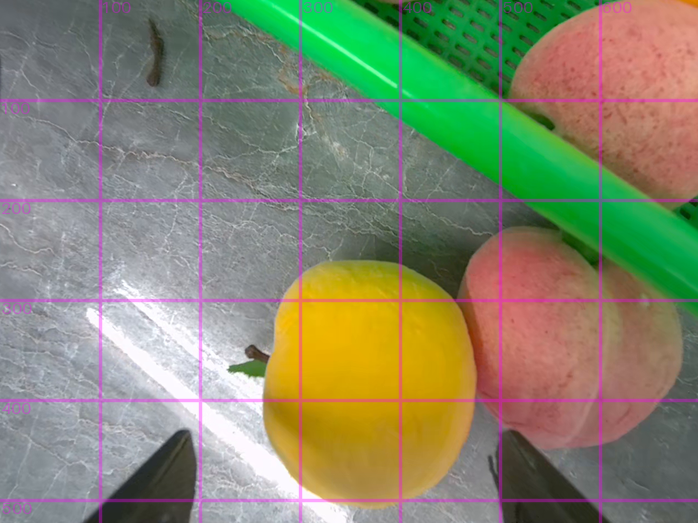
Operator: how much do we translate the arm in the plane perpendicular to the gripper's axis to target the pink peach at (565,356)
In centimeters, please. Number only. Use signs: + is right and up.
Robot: +6.6, +1.1
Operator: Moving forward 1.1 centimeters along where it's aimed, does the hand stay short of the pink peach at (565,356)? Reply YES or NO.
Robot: YES
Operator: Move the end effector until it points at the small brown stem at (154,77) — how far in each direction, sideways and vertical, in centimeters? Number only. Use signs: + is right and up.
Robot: -9.2, +7.5
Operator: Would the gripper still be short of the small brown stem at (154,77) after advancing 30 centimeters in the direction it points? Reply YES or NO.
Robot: NO
